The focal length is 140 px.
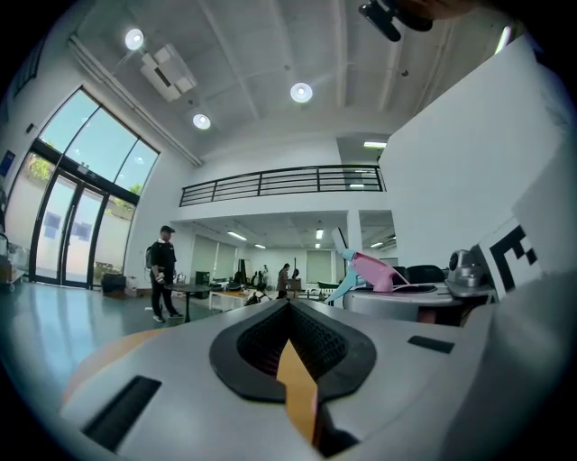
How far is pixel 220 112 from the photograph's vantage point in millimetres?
3116

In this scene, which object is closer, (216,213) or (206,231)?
(216,213)

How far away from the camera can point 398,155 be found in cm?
179.4

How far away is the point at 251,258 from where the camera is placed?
289.67 inches

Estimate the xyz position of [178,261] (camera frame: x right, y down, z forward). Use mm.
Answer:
(-3419, 929, 3523)

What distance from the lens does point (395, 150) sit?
1.864m

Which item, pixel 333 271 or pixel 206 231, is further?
pixel 333 271

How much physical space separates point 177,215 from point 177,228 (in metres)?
0.444

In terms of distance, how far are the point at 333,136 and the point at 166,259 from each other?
4.559 m

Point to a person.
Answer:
(163, 280)

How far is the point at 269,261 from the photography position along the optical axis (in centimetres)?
716.0

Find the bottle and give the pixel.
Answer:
(371, 271)

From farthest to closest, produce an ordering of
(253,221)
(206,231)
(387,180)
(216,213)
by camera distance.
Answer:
1. (206,231)
2. (253,221)
3. (216,213)
4. (387,180)

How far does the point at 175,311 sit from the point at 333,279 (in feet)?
21.343

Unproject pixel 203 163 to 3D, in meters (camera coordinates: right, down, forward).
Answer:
(-2.897, -2.351, 3.945)

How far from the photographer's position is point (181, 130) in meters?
2.992

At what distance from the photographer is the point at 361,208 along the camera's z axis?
2384mm

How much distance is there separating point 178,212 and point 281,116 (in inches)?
166.19

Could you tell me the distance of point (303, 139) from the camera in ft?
10.759
